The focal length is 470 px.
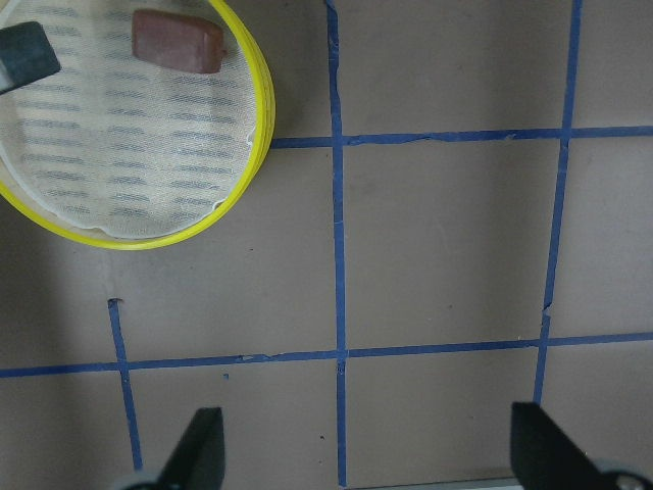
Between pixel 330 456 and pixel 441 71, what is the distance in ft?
1.498

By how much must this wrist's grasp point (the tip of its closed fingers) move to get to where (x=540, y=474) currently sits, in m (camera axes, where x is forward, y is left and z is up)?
(-0.035, -0.044, -0.003)

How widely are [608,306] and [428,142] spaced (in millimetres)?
289

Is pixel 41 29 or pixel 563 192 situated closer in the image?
pixel 41 29

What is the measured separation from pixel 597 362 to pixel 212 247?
46.8cm

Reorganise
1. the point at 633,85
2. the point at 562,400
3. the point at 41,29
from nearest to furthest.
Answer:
the point at 41,29
the point at 633,85
the point at 562,400

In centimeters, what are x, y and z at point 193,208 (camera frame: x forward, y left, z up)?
(39.3, 11.2, 3.0)

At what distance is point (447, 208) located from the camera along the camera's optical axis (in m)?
0.503

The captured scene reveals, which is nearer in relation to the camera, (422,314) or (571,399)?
(422,314)

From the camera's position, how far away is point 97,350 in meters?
0.525

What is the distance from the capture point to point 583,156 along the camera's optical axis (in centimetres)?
49.6

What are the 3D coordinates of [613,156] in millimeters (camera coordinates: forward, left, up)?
(497, -300, 93)

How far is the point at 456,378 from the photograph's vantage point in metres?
0.559

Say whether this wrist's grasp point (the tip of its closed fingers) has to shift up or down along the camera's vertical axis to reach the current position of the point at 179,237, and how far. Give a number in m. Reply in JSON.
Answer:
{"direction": "up", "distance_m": 0.064}

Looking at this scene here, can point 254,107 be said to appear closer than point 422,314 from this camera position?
Yes

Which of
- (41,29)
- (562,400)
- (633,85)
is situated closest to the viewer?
(41,29)

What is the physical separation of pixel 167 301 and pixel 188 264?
0.049 m

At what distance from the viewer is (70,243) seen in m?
0.491

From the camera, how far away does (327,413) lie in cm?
56.3

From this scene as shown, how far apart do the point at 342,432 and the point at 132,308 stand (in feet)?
0.929

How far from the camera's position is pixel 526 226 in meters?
0.513

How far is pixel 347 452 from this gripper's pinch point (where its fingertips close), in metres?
0.463

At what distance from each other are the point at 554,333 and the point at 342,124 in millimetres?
343

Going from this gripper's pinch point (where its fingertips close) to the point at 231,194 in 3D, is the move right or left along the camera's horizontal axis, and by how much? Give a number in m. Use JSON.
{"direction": "left", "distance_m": 0.089}

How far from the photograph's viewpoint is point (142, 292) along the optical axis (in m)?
0.510

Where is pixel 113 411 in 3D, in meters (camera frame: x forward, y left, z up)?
(0.547, 0.248, -0.193)

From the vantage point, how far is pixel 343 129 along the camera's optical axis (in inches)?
18.71
